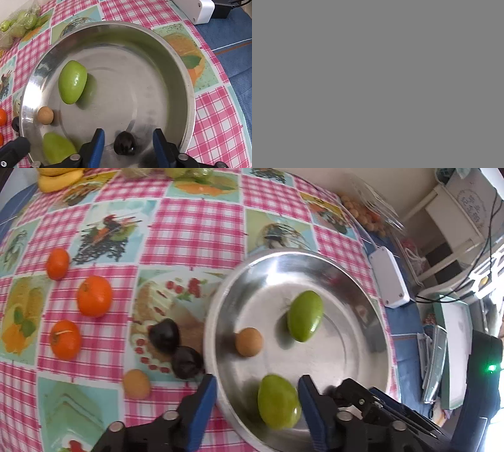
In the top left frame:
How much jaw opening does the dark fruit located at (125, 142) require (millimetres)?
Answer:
About 24 millimetres, judging by the image.
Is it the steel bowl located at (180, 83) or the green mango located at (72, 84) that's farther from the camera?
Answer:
The green mango is the more distant one.
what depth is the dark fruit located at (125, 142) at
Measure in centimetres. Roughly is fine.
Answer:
Roughly 13 centimetres from the viewpoint.
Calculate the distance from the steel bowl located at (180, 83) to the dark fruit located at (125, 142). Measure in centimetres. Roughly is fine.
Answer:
Best guess: 8 centimetres.
